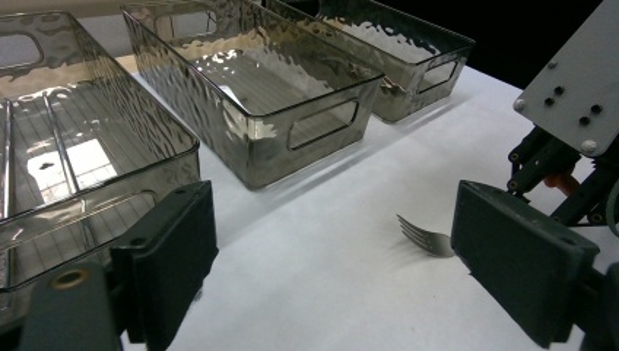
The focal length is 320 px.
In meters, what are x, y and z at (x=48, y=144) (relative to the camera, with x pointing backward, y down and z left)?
(-0.281, -0.028, 0.233)

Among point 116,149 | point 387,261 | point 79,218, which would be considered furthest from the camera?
point 116,149

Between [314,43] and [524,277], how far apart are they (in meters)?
0.334

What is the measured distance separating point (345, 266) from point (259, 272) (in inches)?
2.45

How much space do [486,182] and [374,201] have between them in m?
0.132

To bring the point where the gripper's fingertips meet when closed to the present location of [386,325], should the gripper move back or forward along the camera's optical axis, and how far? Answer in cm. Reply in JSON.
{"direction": "forward", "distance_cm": 9.0}

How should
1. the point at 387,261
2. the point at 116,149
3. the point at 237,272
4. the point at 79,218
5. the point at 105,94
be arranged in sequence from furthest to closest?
1. the point at 105,94
2. the point at 116,149
3. the point at 387,261
4. the point at 237,272
5. the point at 79,218

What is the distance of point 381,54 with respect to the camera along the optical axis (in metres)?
0.345

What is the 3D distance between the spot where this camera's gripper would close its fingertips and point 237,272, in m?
0.133

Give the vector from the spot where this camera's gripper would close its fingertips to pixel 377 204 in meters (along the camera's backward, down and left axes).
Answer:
(-0.169, 0.018, -0.051)

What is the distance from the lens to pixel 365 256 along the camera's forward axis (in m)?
0.241

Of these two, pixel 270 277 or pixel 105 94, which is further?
pixel 105 94

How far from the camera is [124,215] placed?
0.235m

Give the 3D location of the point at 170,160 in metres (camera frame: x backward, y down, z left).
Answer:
(-0.181, -0.009, 0.080)

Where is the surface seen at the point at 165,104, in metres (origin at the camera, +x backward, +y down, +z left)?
(-0.350, -0.079, 0.159)

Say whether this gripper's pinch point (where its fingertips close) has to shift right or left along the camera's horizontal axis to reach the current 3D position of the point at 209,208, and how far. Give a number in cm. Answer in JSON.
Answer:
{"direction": "left", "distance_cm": 3.9}

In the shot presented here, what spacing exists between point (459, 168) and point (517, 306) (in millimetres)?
286

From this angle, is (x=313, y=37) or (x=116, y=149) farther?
(x=313, y=37)

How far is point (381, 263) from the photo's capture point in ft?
0.779

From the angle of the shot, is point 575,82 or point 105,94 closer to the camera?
point 575,82

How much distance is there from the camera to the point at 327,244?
24.4cm

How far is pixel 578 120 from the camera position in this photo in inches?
7.38

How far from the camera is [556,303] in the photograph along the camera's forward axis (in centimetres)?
6.4

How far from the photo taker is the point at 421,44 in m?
0.464

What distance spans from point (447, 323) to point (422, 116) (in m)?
0.267

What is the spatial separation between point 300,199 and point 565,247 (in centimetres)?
22.0

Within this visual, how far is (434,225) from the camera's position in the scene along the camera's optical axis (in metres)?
0.271
